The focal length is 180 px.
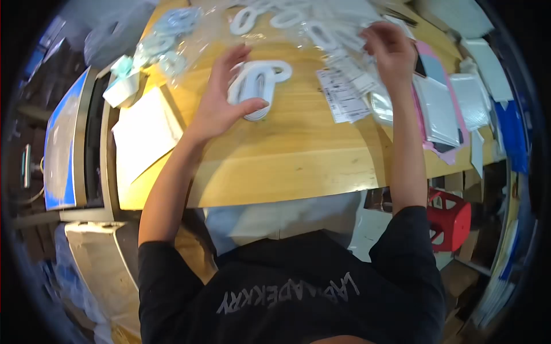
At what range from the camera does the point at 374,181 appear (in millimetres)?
333

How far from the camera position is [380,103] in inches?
12.46

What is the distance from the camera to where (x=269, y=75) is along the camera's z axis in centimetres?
30.9

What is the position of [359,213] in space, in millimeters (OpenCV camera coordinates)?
(560, 264, 1051)

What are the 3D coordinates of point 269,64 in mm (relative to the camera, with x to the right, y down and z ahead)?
(-10, -225, 313)

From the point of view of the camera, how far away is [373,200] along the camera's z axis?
599mm

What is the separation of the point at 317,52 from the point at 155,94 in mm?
395

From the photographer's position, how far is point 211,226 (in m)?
0.48

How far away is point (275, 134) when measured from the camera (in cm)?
33.3

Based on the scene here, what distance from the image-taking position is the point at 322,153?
12.87 inches

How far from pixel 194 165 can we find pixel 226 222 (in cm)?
21.4

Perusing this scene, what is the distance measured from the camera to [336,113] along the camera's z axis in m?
0.33

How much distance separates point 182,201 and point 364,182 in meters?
0.36

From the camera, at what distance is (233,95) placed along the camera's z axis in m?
0.32

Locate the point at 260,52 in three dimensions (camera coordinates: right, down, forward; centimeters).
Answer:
(-3.2, -28.1, 33.9)

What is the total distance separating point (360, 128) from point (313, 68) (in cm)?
16.7

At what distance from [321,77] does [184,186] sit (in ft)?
1.17

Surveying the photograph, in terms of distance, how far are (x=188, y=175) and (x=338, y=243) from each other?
42.4 centimetres
